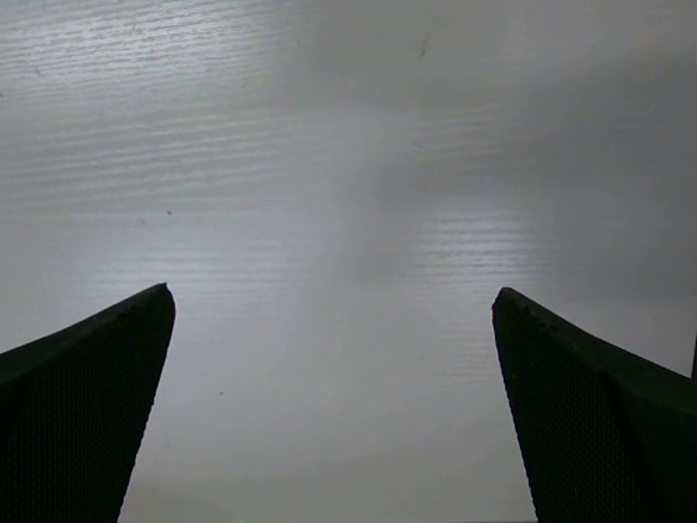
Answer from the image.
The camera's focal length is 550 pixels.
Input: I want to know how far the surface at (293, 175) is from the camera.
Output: 248 millimetres
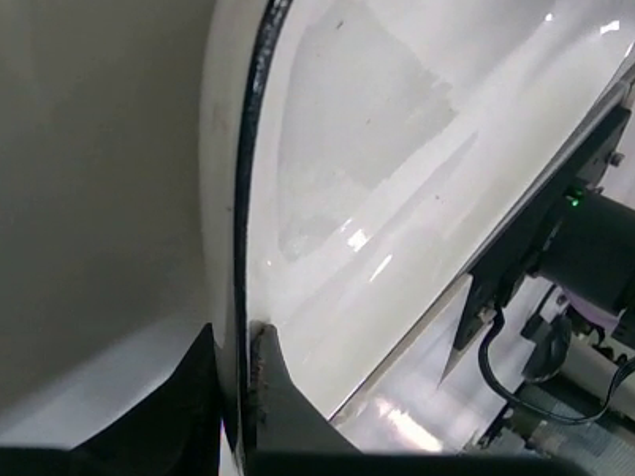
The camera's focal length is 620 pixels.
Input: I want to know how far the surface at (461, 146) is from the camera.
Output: 236 millimetres
